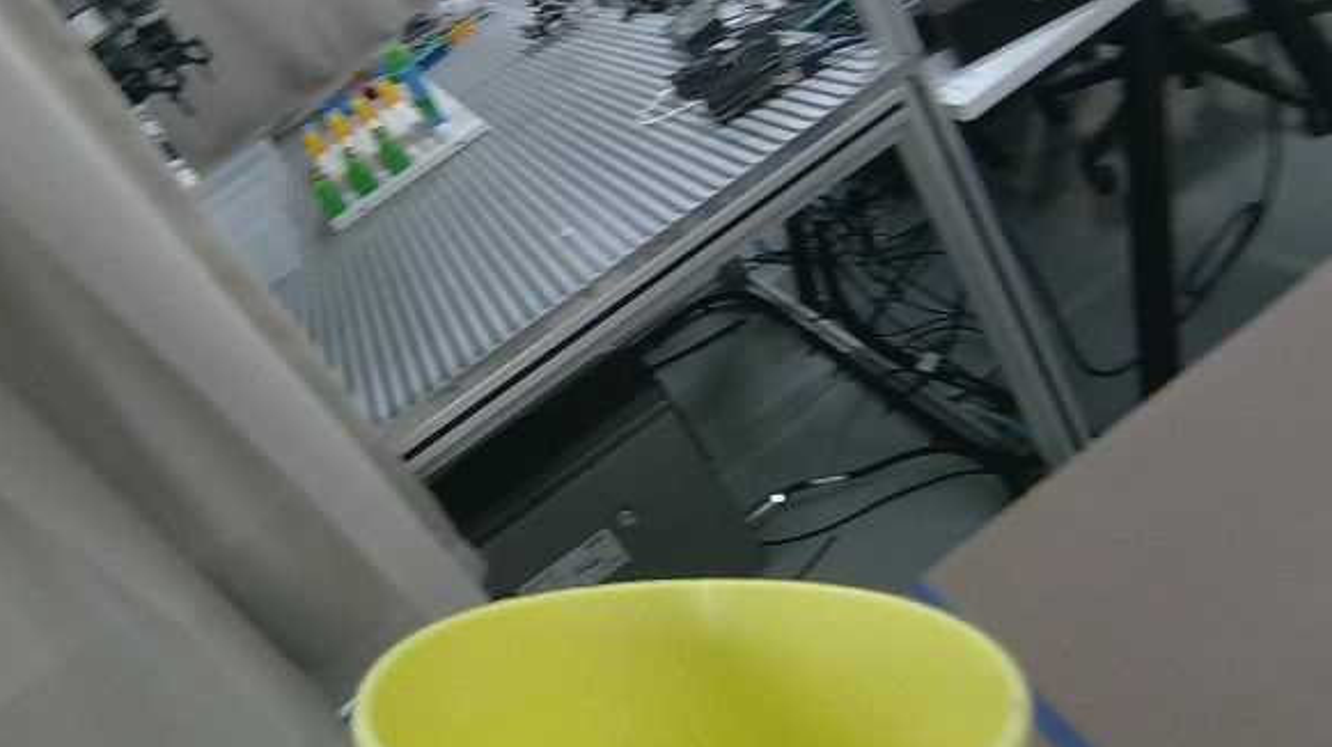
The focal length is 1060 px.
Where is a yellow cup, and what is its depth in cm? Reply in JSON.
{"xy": [686, 690], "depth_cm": 15.3}
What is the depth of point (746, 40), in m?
1.242
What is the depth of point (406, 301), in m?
1.276
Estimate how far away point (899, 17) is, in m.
1.031
